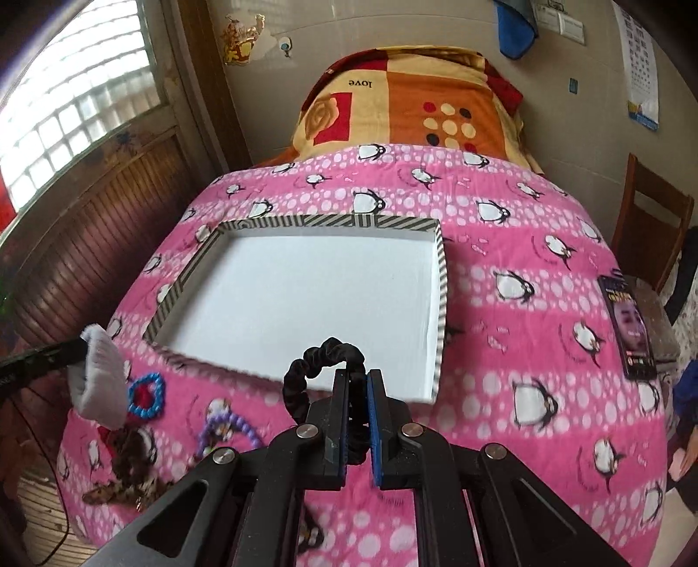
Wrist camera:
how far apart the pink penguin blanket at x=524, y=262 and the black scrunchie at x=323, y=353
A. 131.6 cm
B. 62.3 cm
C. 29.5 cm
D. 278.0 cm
C.

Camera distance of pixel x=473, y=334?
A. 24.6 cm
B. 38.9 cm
A.

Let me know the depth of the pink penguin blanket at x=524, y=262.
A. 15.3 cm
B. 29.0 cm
B.

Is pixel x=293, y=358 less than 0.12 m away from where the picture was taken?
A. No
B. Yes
A.

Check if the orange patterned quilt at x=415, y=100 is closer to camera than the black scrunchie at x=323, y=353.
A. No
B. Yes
A.

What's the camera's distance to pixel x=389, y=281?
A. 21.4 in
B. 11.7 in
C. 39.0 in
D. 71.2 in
B.

